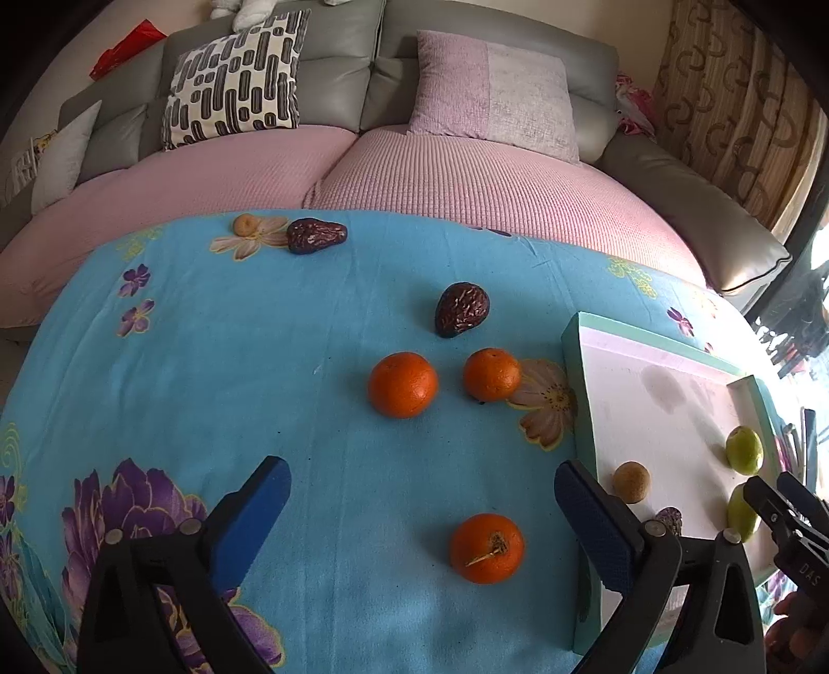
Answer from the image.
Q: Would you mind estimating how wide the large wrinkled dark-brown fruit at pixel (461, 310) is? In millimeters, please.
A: roughly 41 mm
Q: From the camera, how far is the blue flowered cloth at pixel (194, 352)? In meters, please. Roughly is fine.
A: Maybe 0.19 m.
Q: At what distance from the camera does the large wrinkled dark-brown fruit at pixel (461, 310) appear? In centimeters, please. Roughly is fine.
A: Roughly 21 cm.
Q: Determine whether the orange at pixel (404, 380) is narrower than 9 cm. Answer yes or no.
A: Yes.
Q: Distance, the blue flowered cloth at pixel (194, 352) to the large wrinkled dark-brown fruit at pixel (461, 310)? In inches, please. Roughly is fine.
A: ~8 in
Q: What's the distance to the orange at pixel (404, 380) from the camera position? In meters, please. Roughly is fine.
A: It's 0.17 m away.
